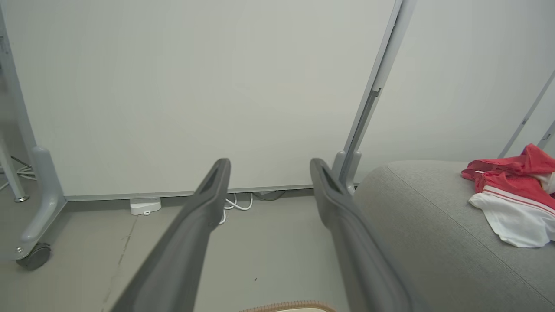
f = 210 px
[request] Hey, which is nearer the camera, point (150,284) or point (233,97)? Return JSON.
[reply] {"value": "point (150,284)"}
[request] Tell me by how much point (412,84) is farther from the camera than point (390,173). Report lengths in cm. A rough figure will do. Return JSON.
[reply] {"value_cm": 23}
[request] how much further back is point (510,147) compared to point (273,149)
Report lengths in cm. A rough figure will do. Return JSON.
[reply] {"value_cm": 45}
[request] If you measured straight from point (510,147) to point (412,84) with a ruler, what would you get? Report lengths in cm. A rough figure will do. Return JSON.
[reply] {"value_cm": 100}
